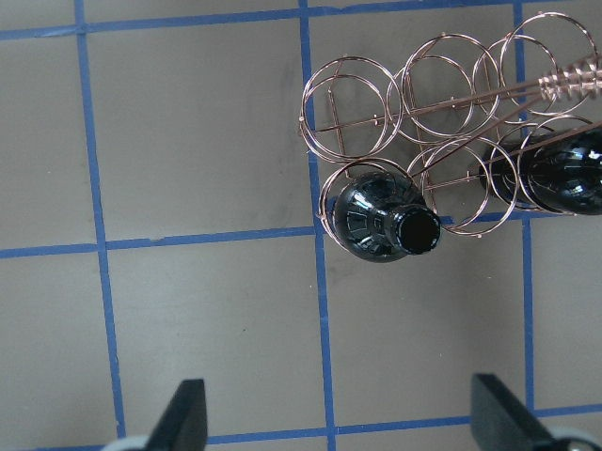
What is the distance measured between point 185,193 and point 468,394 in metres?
0.405

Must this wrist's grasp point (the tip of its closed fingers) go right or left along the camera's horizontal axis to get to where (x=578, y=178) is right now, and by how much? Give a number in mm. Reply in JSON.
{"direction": "right", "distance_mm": 198}

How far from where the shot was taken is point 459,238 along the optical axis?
0.499 meters

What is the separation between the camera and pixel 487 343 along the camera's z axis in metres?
0.510

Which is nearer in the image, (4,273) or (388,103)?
(388,103)

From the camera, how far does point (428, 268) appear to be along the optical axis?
1.644 feet

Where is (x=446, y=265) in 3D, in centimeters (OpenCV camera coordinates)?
(16.1, 4.9, 50.1)

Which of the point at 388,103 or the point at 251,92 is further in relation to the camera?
the point at 251,92

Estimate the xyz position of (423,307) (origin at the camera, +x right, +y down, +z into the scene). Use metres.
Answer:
(0.136, 0.099, 0.505)

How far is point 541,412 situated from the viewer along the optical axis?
0.519m

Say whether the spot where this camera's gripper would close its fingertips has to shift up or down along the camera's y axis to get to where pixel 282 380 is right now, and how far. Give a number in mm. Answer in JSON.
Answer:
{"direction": "down", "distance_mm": 125}

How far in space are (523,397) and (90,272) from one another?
1.728 ft

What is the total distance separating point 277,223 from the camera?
0.494m

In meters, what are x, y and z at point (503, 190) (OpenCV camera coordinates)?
(0.197, -0.032, 0.434)

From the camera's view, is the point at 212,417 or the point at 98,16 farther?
the point at 212,417

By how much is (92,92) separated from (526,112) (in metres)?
0.484

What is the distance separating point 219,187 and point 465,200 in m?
0.279

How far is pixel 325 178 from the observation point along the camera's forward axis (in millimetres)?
490

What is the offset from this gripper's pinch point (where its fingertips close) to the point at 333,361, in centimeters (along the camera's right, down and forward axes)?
(2.1, 10.2, 34.8)

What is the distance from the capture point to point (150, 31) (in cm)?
47.3

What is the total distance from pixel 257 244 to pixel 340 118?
0.557 ft

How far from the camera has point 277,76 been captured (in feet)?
1.575

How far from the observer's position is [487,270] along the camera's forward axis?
1.648 feet

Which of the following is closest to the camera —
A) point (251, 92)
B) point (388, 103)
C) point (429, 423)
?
point (388, 103)

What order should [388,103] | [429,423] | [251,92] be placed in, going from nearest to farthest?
[388,103] < [251,92] < [429,423]

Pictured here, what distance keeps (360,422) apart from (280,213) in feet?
0.870

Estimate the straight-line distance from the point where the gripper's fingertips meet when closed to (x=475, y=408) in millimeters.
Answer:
48
